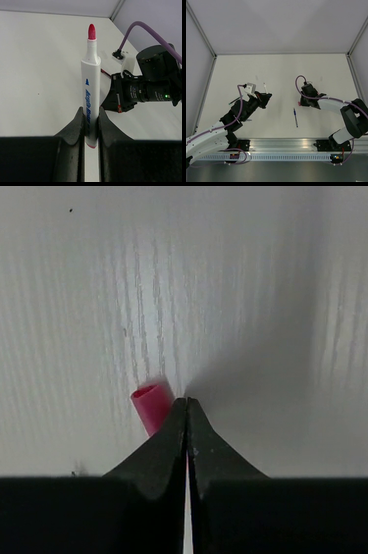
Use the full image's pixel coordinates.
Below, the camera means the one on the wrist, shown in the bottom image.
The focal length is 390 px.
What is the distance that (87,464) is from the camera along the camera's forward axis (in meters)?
0.174

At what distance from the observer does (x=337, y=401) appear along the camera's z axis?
13.9cm

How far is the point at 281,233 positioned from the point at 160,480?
92mm

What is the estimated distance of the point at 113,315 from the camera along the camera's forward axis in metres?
0.149

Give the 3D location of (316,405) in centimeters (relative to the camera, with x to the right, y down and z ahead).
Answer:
(4.9, 1.3, 14.1)

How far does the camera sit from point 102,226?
13.9 centimetres

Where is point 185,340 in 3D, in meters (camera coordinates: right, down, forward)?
(0.000, -0.011, 0.145)

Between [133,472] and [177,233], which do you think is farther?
[177,233]

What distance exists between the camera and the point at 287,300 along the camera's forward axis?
0.132m

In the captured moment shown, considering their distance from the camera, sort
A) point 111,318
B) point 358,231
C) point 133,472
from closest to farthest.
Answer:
point 133,472 < point 358,231 < point 111,318

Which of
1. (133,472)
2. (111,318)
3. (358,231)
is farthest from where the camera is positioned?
(111,318)

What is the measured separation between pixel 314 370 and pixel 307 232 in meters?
0.048

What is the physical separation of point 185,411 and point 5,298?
0.090 m

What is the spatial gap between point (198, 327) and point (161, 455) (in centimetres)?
6.3

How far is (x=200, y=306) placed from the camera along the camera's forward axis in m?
0.140

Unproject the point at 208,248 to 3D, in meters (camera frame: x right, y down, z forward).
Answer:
(0.009, -0.043, 0.133)

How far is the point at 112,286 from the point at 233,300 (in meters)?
0.046

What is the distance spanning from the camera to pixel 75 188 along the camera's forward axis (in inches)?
5.38

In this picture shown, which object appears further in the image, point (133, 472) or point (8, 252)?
point (8, 252)

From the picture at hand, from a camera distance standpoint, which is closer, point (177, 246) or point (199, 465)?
point (199, 465)

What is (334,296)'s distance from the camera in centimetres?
12.8

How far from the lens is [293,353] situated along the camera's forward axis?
5.41 inches

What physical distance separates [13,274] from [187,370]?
0.080 metres
